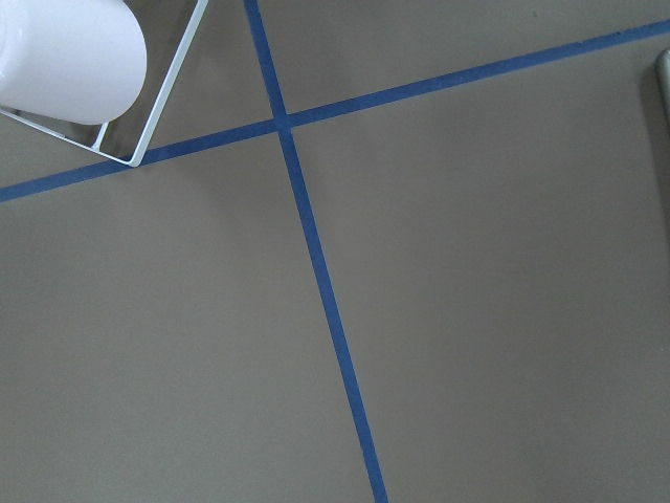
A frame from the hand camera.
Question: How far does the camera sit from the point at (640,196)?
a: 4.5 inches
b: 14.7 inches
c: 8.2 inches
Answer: b

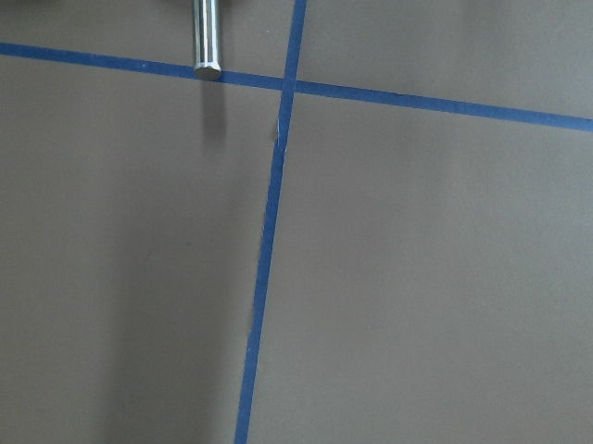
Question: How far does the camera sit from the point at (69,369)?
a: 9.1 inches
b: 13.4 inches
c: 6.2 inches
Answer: b

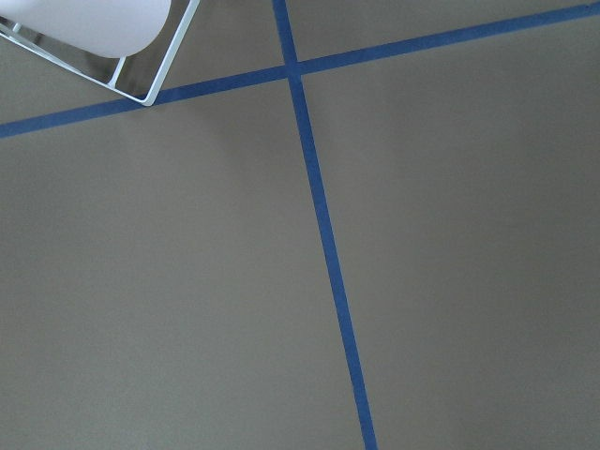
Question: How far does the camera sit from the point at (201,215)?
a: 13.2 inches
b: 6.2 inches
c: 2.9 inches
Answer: a

